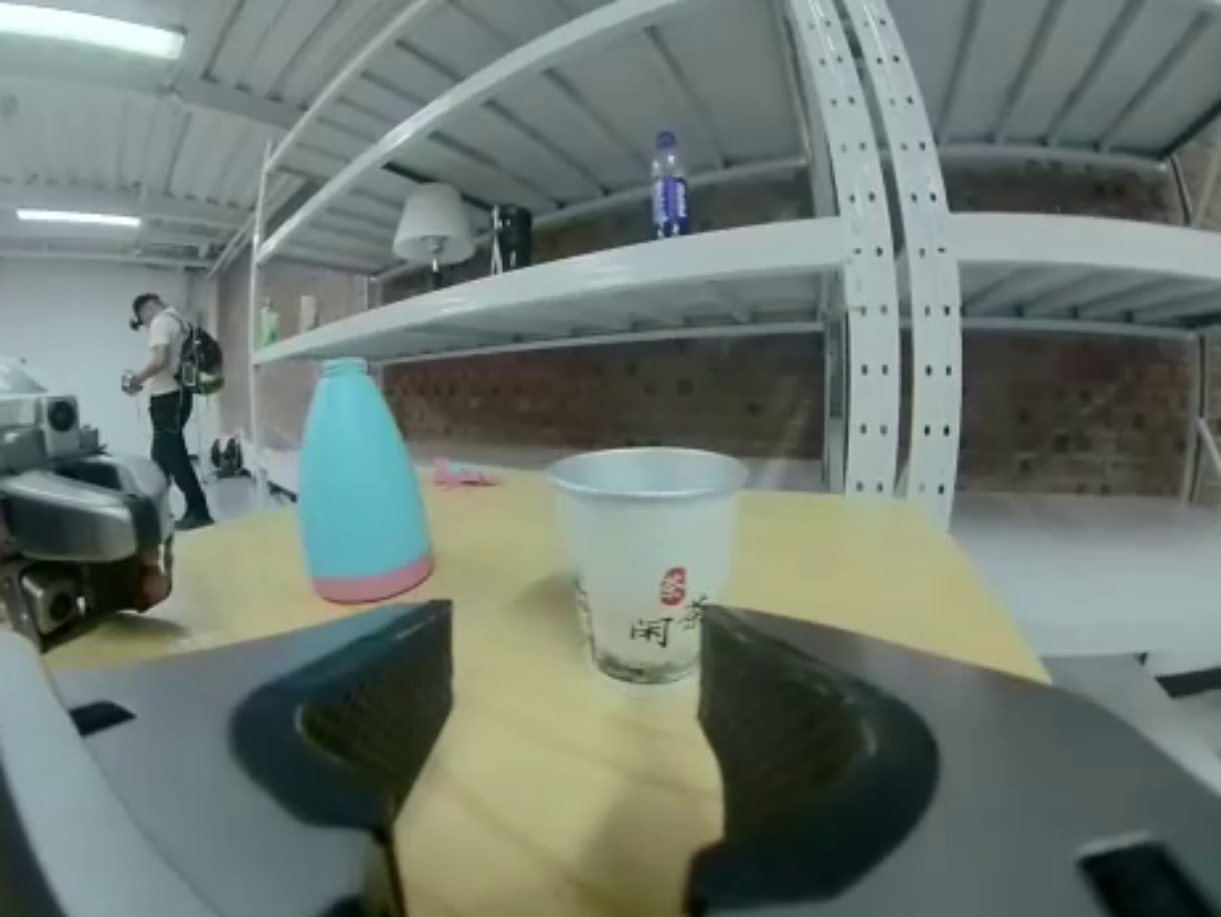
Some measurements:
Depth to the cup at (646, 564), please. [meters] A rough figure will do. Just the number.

0.12

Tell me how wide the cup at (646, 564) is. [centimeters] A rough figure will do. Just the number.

5

